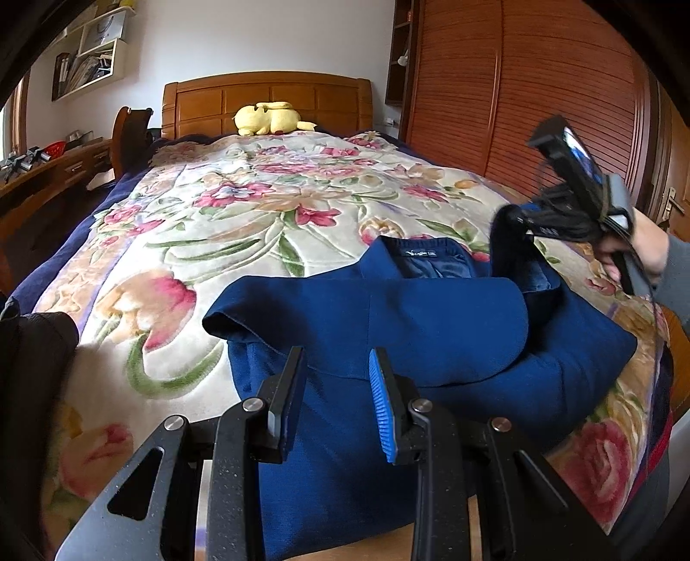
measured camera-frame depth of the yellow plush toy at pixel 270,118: 1.179 metres
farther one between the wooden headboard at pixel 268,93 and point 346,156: the wooden headboard at pixel 268,93
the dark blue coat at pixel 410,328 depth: 0.174 metres
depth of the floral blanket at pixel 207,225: 0.421 metres
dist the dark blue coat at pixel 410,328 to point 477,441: 0.113 metres
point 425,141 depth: 1.280 metres
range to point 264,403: 0.076 metres
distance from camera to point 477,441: 0.063 metres
